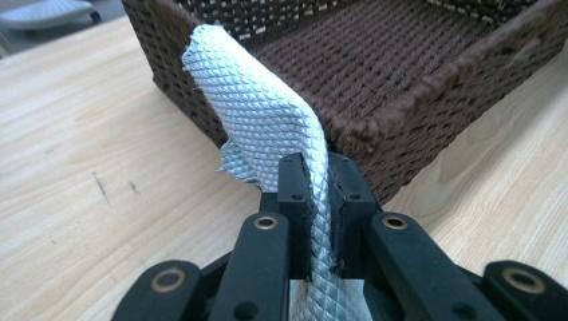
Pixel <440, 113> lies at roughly 170 millimeters from the camera.
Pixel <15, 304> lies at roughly 183 millimeters from the camera.
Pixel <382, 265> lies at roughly 64 millimeters from the camera.
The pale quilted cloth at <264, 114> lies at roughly 114 millimeters from the camera.
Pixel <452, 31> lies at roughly 355 millimeters from the camera.
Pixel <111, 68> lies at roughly 342 millimeters from the camera.
